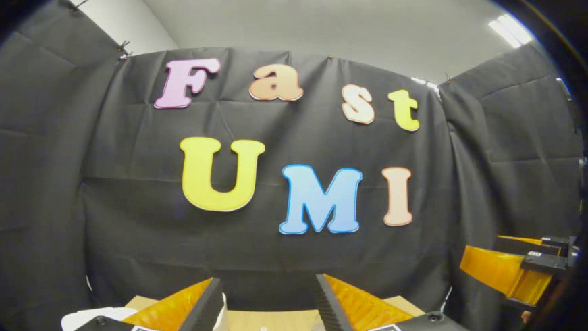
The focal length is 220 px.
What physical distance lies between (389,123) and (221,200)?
0.901 m

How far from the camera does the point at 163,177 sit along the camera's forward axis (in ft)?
2.450

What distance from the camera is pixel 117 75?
0.805 m

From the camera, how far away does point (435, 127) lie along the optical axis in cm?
110.4

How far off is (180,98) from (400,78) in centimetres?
125.8

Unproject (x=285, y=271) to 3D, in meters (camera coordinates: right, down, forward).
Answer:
(-0.024, 0.477, 0.761)

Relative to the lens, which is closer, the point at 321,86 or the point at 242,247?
the point at 242,247

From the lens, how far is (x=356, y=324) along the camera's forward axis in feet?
0.242

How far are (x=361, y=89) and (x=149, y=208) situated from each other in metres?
1.175

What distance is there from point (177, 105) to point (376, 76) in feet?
3.517

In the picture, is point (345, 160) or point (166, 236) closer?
point (166, 236)

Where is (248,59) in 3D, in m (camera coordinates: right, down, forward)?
(-0.205, -0.609, 0.951)

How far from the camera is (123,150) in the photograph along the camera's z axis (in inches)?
28.81

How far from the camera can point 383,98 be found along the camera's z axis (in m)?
1.059

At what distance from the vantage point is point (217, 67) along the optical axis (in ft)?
3.019

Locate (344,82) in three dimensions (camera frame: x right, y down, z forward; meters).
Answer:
(0.270, -0.488, 1.021)

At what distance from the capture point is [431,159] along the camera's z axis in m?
1.045

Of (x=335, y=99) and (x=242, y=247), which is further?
(x=335, y=99)

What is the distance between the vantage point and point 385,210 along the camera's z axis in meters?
0.910

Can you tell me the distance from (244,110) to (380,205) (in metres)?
0.763

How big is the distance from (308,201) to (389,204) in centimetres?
40.2
